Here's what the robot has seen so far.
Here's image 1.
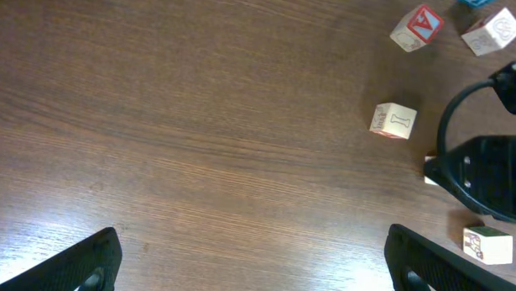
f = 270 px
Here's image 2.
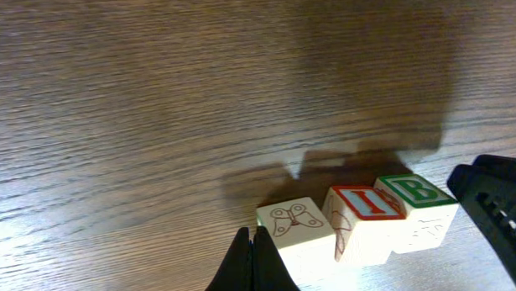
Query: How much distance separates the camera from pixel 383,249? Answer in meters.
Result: 0.140
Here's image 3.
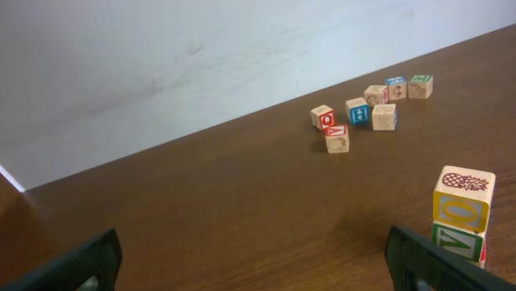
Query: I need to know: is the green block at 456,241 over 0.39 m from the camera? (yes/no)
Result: no
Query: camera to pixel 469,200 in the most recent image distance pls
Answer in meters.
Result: 0.179
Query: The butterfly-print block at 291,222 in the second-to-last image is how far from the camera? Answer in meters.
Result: 0.135
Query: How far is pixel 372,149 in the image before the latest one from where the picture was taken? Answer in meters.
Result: 0.150
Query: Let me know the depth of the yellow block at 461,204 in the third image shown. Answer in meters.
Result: 0.183
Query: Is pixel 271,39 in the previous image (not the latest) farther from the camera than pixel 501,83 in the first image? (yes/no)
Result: no
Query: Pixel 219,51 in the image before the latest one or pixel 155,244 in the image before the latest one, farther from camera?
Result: pixel 155,244 in the image before the latest one
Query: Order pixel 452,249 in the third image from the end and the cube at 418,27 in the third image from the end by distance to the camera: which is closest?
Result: cube at 418,27 in the third image from the end
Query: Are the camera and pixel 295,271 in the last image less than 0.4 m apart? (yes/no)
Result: yes
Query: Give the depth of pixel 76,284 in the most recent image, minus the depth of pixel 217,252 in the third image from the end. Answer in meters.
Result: -0.234
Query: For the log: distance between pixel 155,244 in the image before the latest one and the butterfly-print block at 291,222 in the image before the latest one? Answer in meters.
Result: 0.071
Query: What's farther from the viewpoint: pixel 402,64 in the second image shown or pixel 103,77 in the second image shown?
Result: pixel 402,64 in the second image shown
